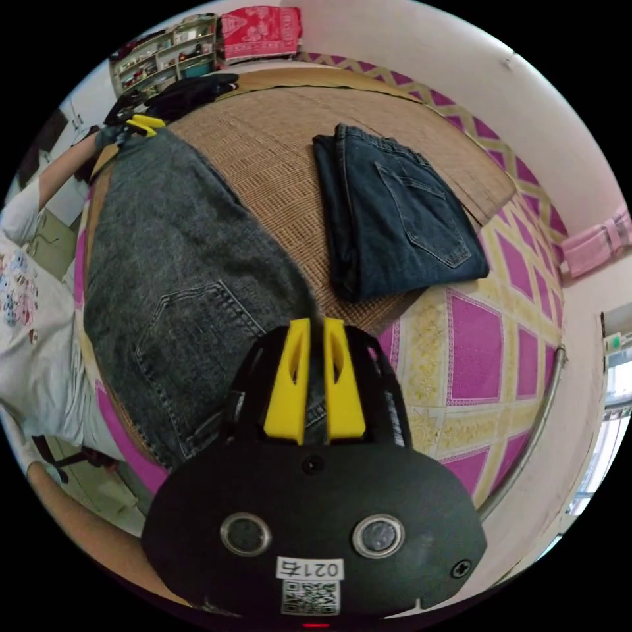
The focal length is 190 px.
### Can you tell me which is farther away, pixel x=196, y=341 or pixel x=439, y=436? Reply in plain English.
Probably pixel x=439, y=436.

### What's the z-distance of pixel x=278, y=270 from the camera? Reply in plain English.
Looks like 21.4cm.

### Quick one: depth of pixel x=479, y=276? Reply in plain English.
It's about 28.7cm away.

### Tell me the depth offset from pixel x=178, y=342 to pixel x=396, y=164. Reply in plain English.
Around 8.8cm, I think.

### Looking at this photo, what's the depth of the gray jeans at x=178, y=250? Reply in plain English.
It's 22.5cm away.

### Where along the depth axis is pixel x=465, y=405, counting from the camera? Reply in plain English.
Somewhere near 25.3cm.

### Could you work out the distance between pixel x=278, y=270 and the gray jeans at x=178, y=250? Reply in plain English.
Around 17.4cm, point to point.

